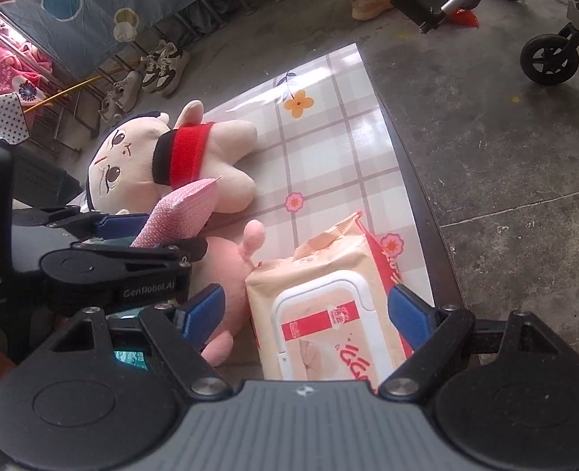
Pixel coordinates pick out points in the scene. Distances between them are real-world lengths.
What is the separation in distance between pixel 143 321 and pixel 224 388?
0.142 ft

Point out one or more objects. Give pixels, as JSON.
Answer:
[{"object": "pink plush toy", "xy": [230, 292]}, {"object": "wheelchair", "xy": [555, 46]}]

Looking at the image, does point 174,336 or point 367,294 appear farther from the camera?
point 367,294

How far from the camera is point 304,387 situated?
0.065 metres

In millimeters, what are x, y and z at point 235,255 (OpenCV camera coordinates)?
(-52, 19, 311)

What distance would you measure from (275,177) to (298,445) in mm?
337

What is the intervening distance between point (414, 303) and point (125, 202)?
337 millimetres

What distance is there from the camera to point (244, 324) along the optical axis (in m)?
0.306

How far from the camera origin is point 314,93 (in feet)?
1.243

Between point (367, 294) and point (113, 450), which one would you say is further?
point (367, 294)

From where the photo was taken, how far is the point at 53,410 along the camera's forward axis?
4.7 centimetres

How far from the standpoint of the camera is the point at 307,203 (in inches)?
13.42

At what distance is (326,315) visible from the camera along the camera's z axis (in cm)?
25.7

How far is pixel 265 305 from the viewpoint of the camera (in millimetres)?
289

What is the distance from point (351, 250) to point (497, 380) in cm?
20.7

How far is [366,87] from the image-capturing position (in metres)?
0.350

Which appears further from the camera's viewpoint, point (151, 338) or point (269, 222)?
point (269, 222)

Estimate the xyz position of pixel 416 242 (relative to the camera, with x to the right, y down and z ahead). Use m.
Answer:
(0.115, 0.007, 0.282)
